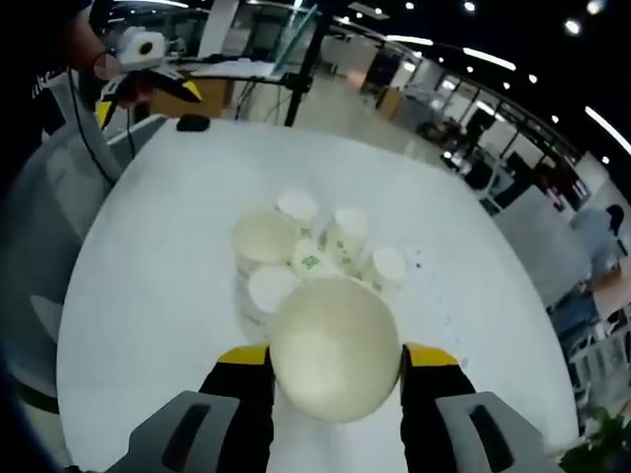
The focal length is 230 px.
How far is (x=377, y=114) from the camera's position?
4419 millimetres

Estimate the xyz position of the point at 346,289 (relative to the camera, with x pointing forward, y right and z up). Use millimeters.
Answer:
(111, 15, -26)

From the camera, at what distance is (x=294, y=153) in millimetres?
552

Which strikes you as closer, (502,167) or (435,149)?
(502,167)

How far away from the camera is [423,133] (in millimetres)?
4255

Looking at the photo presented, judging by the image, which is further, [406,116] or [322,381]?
[406,116]

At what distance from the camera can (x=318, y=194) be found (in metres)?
0.460

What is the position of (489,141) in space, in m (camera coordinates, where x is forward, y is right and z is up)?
(3.479, 3.637, 2.114)

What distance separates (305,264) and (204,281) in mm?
135

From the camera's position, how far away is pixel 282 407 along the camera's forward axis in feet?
0.630

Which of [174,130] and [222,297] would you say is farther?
[174,130]

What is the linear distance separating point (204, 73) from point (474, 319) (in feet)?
2.981

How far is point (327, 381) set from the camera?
82mm

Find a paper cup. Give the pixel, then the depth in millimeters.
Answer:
(335, 348), 93 millimeters

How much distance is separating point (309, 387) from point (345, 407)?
1.8cm

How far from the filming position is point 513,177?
2820 millimetres

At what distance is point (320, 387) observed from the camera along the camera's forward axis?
80 millimetres

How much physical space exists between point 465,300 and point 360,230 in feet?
0.978
